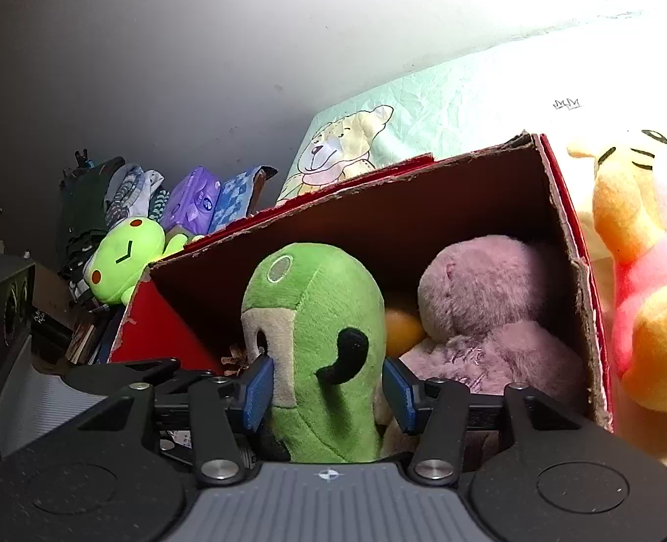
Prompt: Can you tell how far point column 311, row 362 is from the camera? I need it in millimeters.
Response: 153

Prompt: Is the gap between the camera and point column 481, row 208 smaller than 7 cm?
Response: No.

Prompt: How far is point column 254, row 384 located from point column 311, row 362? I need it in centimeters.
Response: 5.1

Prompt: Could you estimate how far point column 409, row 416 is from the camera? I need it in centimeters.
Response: 9.1

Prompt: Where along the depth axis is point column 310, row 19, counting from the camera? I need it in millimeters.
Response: 462

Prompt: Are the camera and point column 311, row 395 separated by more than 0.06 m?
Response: Yes.

